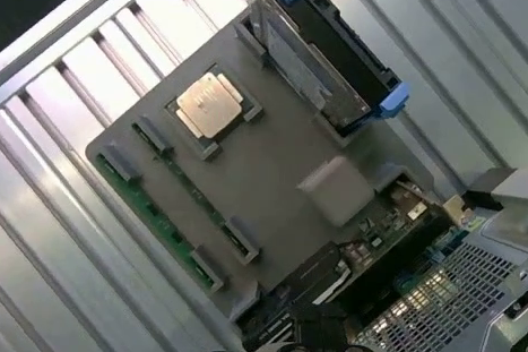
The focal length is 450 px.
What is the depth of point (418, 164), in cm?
37.6
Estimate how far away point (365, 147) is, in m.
0.375
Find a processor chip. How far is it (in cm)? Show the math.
Position in the image: (210, 101)
Edge pixels: (187, 125), (232, 84)
Size in pixels = √((232 − 187)² + (125 − 84)²) = 61 px
Physical size ≈ 4.9 cm
Distance from the camera = focal length × physical size ÷ size in pixels = 450 × 4.9 ÷ 61 = 36.1 cm
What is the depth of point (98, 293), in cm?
37.0
